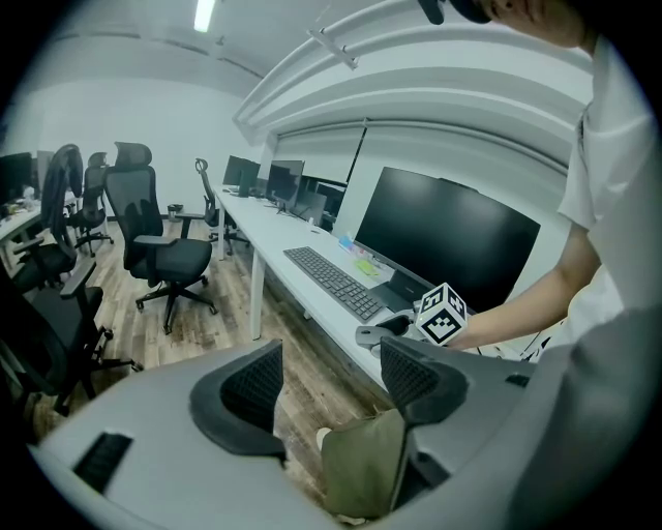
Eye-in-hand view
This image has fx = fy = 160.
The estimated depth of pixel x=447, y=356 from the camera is 47 mm.
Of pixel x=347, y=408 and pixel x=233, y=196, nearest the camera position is pixel x=347, y=408.
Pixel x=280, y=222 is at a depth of 1052 mm.
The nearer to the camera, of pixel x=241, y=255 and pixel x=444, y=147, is pixel x=444, y=147.
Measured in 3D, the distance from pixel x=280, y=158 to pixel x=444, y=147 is 2215 mm.
